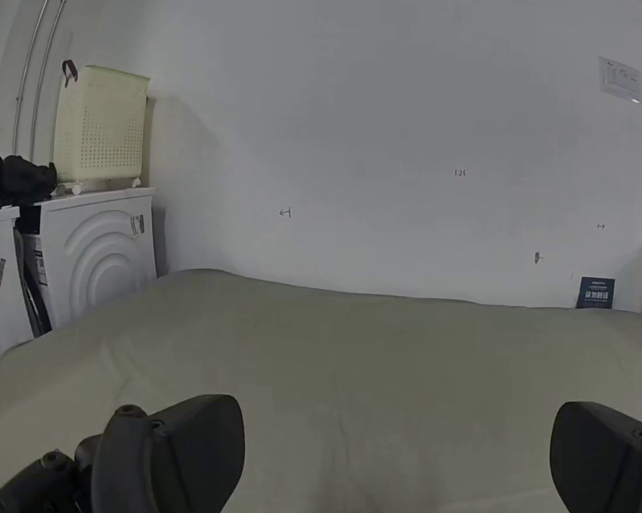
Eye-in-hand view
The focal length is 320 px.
[request] Can you see whether the point at 206,426 or the point at 346,406 is farther from the camera?
[reply] the point at 346,406
[request] Can you see whether the point at 279,137 or the point at 489,72 is farther from the camera?
[reply] the point at 279,137
[request] Can you see whether the point at 439,458 or the point at 516,154 is farther from the camera?
[reply] the point at 516,154
[request] Depth to the point at 219,464, please. (in mm) No need to be exact.
[reply] approx. 81 millimeters
[request] How far is the point at 219,464 away from the point at 279,137 in mm? No need to be exact.
[reply] approx. 1240 millimeters
[request] how far the point at 206,426 from the point at 346,406
(in mm) No need to be exact.
[reply] approx. 509 millimeters
